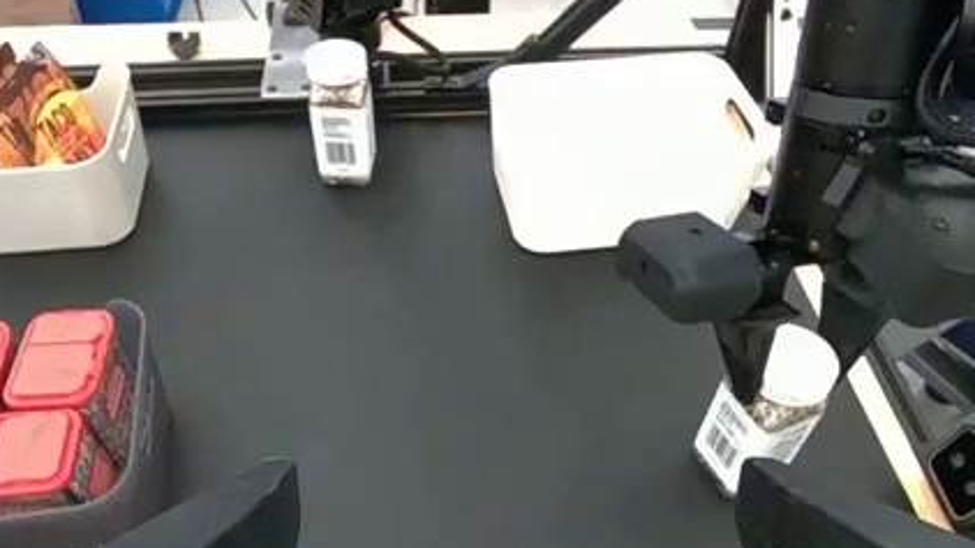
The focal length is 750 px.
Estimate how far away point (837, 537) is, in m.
0.082
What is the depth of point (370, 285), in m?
0.559
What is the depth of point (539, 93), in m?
0.584
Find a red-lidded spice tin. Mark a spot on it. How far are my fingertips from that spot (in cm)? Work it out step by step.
Where the fingertips would meet: pixel (514, 504), depth ≈ 11.0 cm
Red-lidded spice tin: pixel (26, 461), depth ≈ 36.5 cm
Forward = object depth - fingertip depth = 36.5 - 11.0 = 25.5 cm
Right of the fingertips ≈ -21.5 cm
Down from the fingertips ≈ 2.4 cm
Total distance = √(forward² + right² + down²) = √(25.5² + (-21.5)² + 2.4²) = 33.4 cm
